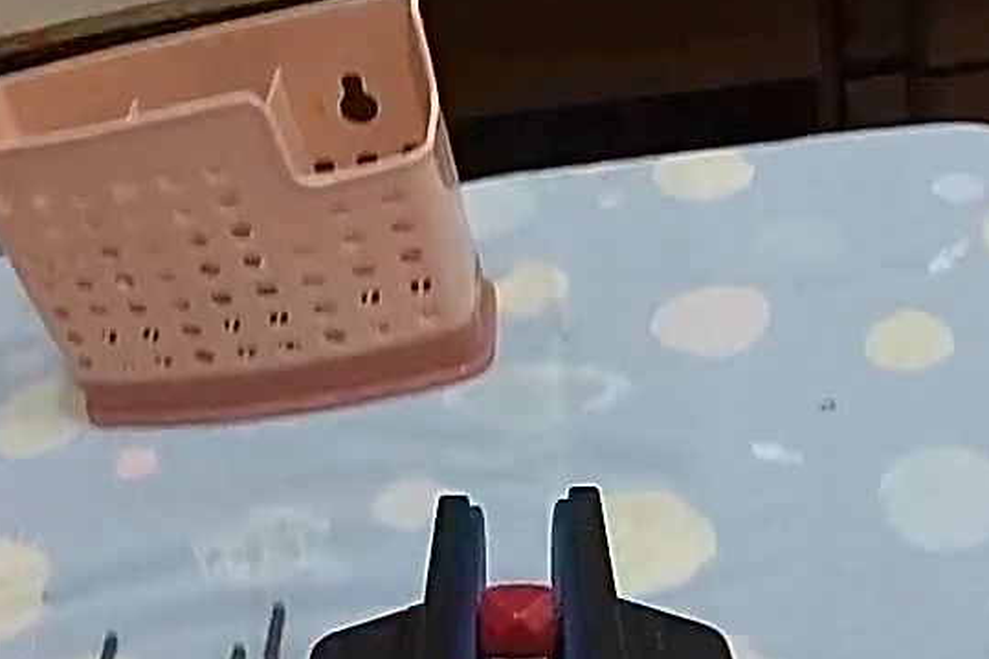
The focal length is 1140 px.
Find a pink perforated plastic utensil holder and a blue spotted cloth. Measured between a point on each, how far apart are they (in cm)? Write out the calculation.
Pink perforated plastic utensil holder: at (233, 208), depth ≈ 40.8 cm
Blue spotted cloth: at (876, 399), depth ≈ 40.3 cm
Offset in the image plane ≈ 24.6 cm
Depth offset = 40.8 - 40.3 = 0.5 cm
Distance = √(offset in the image plane² + depth offset²) = √(24.6² + 0.5²) = 24.6 cm
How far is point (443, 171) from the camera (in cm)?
42.3
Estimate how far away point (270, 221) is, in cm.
41.2
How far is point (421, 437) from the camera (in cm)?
43.6
